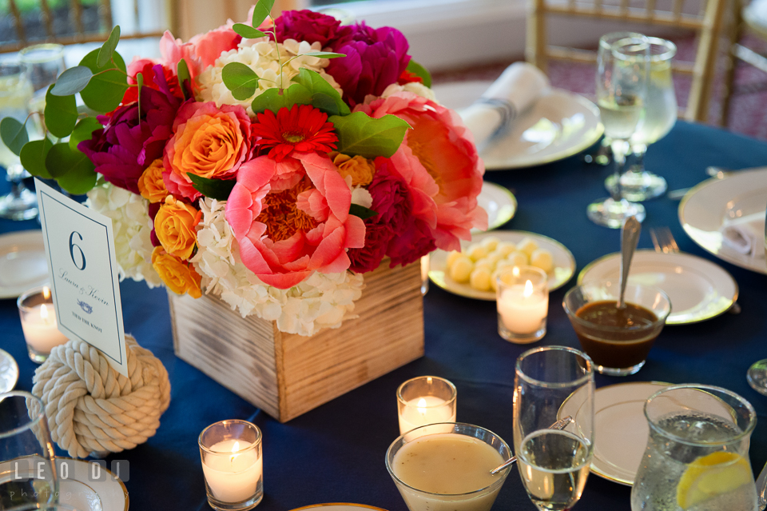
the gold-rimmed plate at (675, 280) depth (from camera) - 1.230 m
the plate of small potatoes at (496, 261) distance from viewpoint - 1.238 m
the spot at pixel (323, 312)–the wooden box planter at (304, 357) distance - 0.085 m
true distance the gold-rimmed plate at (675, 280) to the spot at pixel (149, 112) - 0.580 m
